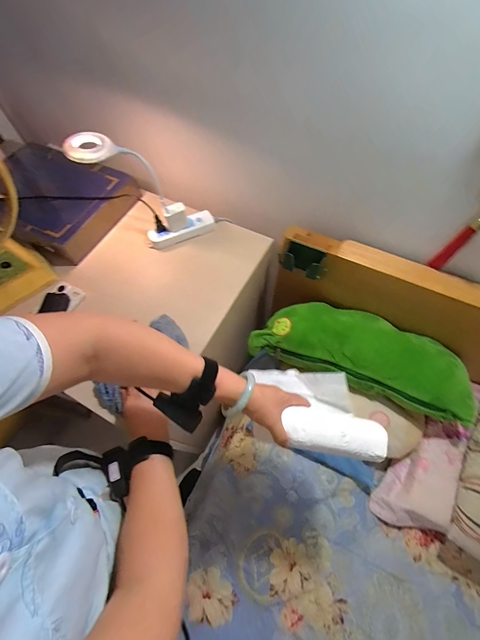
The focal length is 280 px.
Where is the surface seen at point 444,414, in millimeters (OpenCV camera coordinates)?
(473, 220, 639)

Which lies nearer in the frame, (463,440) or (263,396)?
(263,396)

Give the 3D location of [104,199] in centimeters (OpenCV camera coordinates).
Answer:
(-34.9, -31.1, 71.1)

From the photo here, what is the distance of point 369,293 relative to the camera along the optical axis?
1.105 meters

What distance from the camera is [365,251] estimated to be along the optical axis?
2.090 feet

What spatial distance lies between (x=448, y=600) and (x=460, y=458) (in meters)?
0.312

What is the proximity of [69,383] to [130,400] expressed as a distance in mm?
204

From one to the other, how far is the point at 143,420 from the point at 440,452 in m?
0.720

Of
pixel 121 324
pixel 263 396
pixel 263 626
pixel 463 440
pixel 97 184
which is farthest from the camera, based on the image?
pixel 97 184

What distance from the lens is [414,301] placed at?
3.488ft

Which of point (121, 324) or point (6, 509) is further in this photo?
point (121, 324)

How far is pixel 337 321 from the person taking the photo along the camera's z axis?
67.6cm

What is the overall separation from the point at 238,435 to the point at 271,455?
0.122m

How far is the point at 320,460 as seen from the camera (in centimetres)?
74.9

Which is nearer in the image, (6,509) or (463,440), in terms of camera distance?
(6,509)

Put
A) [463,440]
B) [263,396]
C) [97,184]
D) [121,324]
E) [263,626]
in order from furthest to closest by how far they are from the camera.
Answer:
[97,184] > [463,440] > [263,626] > [263,396] > [121,324]

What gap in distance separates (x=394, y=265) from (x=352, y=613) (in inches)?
31.49

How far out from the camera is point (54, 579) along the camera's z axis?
0.210 meters

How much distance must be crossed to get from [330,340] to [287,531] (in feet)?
1.636

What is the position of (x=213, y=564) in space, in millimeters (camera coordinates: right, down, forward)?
(-65, 606, 684)

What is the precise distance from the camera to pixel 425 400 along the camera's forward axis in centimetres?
62.9

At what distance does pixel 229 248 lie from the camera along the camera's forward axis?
755mm

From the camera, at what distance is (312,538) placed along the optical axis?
696 mm
